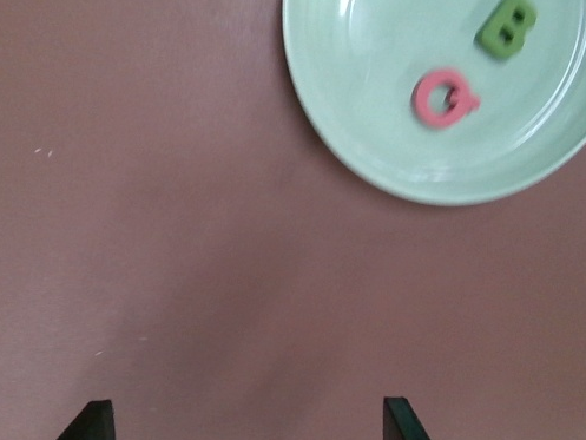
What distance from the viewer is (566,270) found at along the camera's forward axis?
0.310 meters

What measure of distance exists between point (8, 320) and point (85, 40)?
17.7 cm

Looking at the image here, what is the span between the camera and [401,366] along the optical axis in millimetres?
313

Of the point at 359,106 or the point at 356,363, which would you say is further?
the point at 356,363

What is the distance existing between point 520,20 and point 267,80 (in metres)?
0.148

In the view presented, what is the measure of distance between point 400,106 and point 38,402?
300mm

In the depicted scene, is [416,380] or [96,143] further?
[416,380]

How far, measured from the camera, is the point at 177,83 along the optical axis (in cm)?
26.1

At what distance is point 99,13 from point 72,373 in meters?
0.221

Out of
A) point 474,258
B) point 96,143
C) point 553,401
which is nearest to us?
point 96,143

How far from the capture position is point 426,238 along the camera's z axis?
295 mm

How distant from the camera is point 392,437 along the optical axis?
0.435 ft

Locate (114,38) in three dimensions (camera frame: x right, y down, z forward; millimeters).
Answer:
(-99, -101, 253)

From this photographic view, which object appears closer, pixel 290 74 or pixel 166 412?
pixel 290 74

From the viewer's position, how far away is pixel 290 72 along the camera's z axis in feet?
0.873

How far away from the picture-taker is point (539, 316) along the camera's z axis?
12.43 inches

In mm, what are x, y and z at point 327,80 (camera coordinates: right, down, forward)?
(19, -78, 260)

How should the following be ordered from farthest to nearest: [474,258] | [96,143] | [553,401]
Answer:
[553,401], [474,258], [96,143]

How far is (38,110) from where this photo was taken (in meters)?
0.256

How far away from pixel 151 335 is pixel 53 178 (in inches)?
4.48

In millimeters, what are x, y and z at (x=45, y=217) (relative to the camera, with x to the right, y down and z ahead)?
(-149, -1, 269)

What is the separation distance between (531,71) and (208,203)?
0.207 m

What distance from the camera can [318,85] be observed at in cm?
25.6
